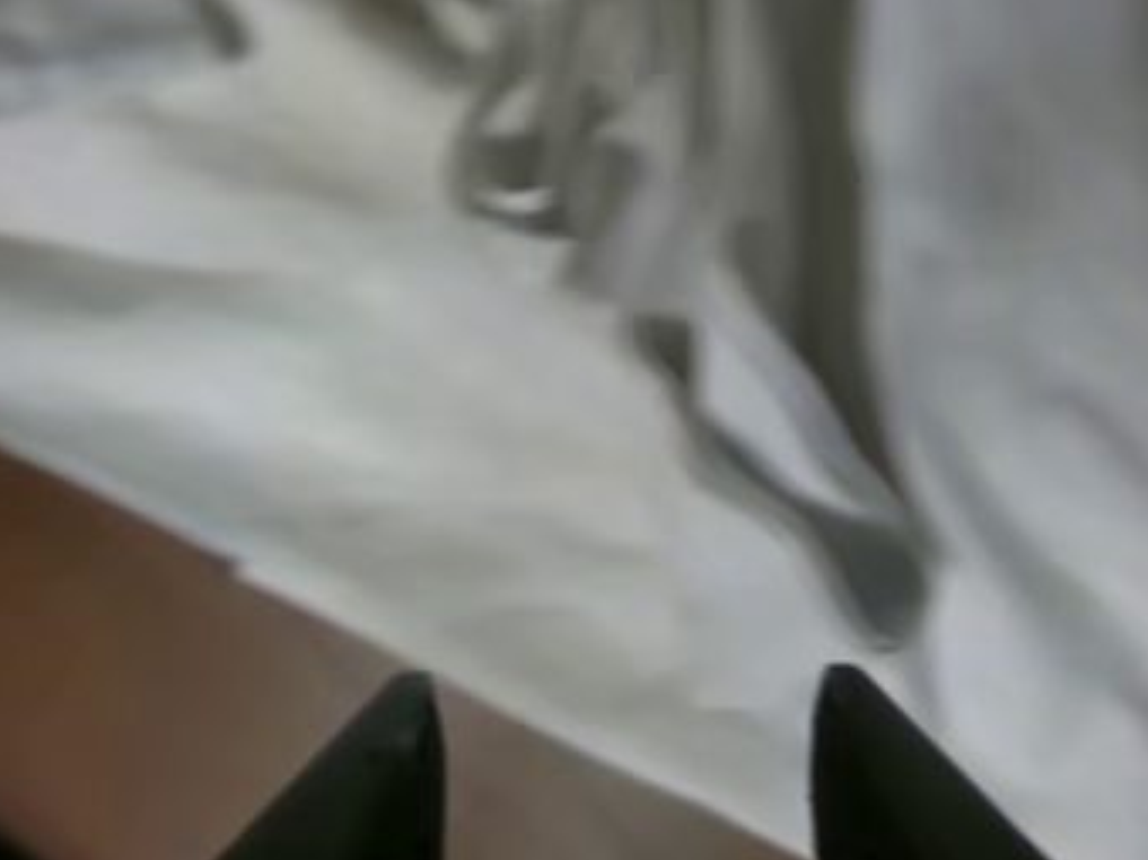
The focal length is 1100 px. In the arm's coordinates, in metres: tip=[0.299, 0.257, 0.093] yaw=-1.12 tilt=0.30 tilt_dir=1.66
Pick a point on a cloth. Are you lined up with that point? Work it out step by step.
Cloth: at (1088, 154)
Where the gripper would land: (786, 395)
Gap right in the picture ≈ 0.042 m
Gap up in the picture ≈ 0.039 m
Picture right, in the arm's axes = (cos(yaw), sin(yaw)) = (cos(-1.12), sin(-1.12)) = (0.436, -0.900)
Picture up, in the arm's axes = (-sin(yaw), cos(yaw)) = (0.900, 0.436)
Move = gap right · picture right + gap up · picture up = 0.042 · (0.436, -0.900) + 0.039 · (0.900, 0.436) = (0.053, -0.021) m
New position = tip + move = (0.299, 0.257) + (0.053, -0.021) = (0.352, 0.236) m
Length of the move = √(0.053² + (-0.021)²) = 0.057 m
Lined up (within 0.02 m)? 0.057 ≥ 0.02, so no
